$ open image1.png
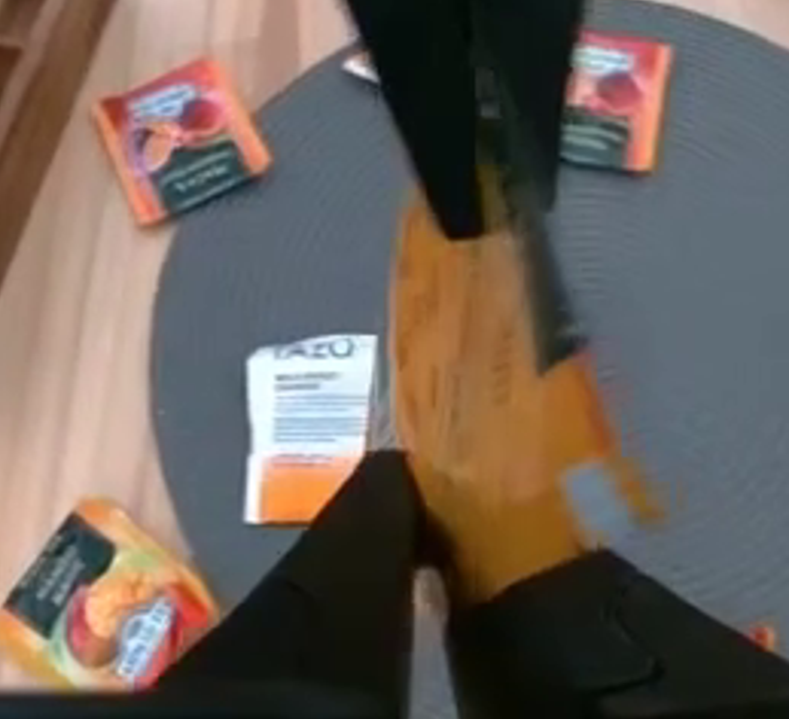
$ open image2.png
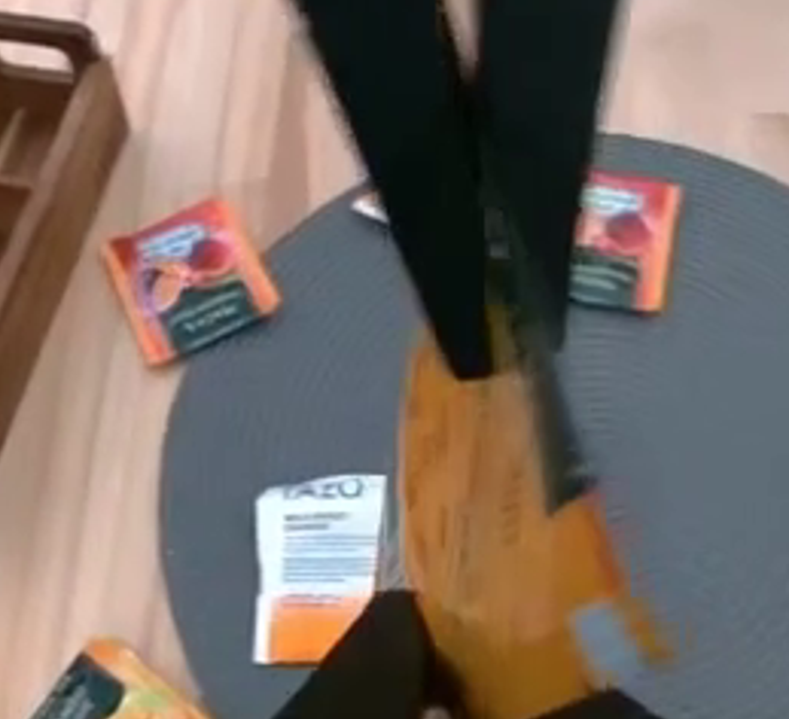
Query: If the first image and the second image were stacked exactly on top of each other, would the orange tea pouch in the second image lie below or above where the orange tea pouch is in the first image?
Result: below
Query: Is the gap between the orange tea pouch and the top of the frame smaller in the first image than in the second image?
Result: yes
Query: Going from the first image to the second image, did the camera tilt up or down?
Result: up
